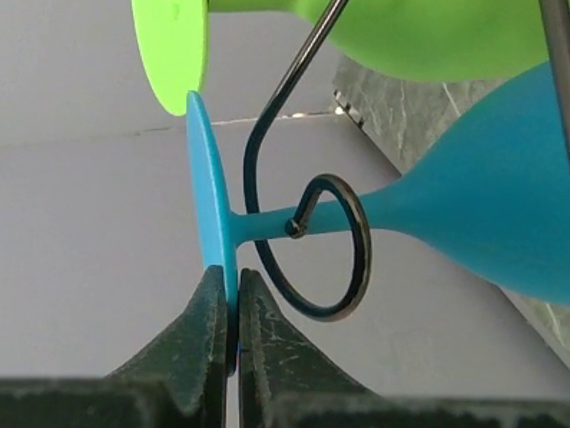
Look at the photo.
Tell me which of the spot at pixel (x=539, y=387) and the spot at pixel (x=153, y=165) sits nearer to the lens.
The spot at pixel (x=539, y=387).
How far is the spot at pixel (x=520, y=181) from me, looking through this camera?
143 millimeters.
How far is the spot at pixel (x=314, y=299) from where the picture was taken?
477 millimeters.
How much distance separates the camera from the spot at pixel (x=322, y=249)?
523 millimeters.
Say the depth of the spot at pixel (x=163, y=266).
459 millimeters.
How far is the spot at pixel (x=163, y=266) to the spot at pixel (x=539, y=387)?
323 millimeters.
